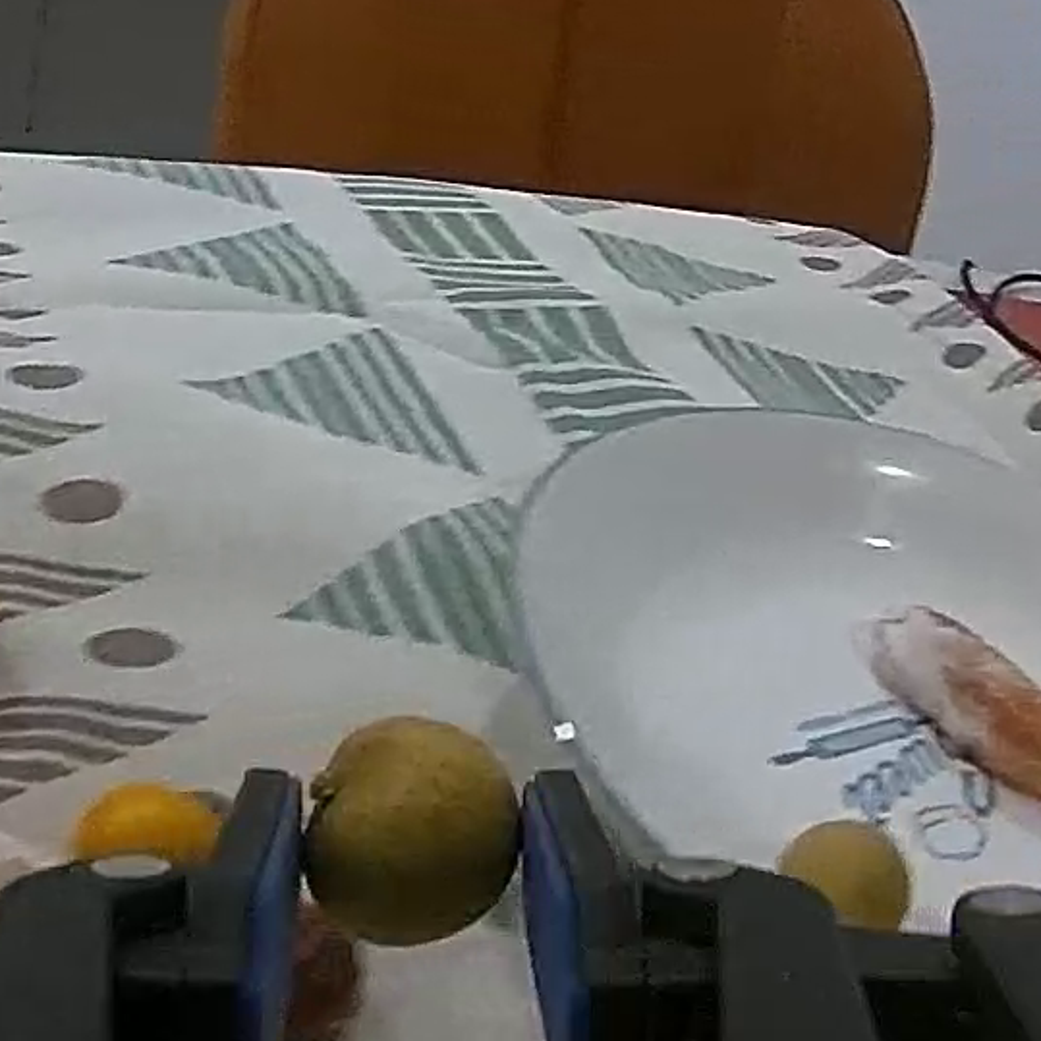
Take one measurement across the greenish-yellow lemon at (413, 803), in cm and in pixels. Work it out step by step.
Physical span ≈ 2.3 cm
Edges: (413, 717), (413, 945)
Span in the image = 945 − 717 = 228 px
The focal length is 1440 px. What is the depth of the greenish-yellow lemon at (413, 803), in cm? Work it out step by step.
Distance = focal length × physical span / span in the image = 1440 × 2.3 / 228 = 14.5 cm
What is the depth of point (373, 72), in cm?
72.6
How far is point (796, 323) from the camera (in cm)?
50.9
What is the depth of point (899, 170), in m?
0.863
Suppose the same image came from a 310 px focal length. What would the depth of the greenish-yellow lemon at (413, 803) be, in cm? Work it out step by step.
Distance = focal length × physical span / span in the image = 310 × 2.3 / 228 = 3.1 cm
